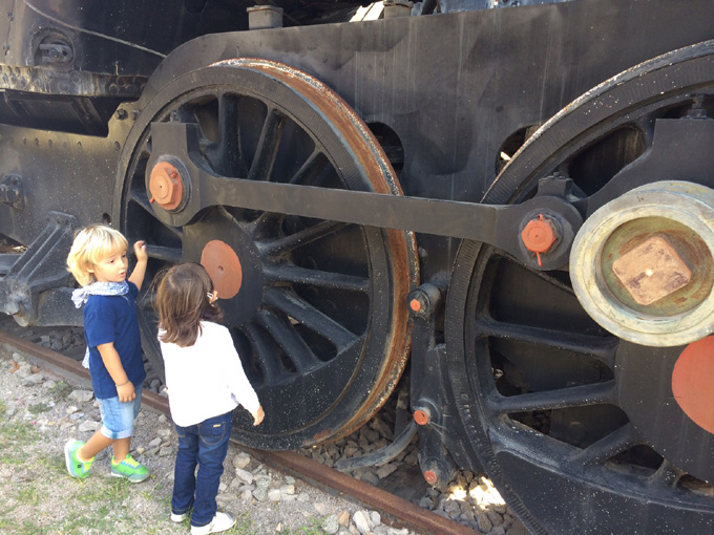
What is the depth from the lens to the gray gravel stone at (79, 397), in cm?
332.2
